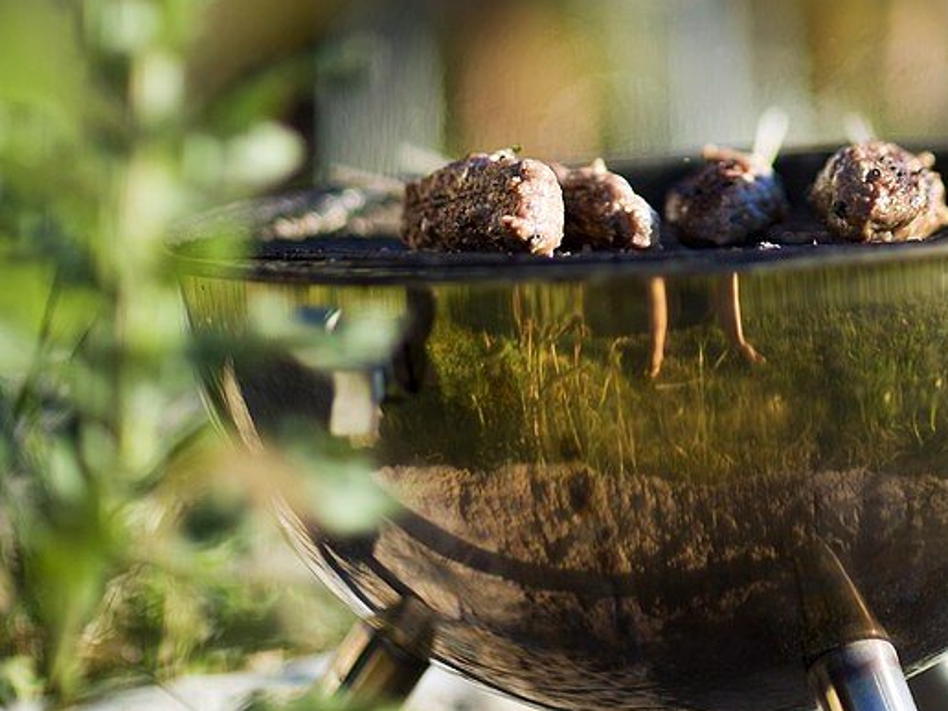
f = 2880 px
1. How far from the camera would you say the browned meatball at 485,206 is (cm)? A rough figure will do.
~90 cm.
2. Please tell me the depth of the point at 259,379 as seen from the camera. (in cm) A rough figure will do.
~88 cm.
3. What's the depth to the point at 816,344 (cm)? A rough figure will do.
~83 cm.
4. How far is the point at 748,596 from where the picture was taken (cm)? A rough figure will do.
~86 cm.
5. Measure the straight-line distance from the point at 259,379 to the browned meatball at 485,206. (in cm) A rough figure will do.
~9 cm.
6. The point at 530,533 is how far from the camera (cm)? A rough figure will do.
~85 cm.
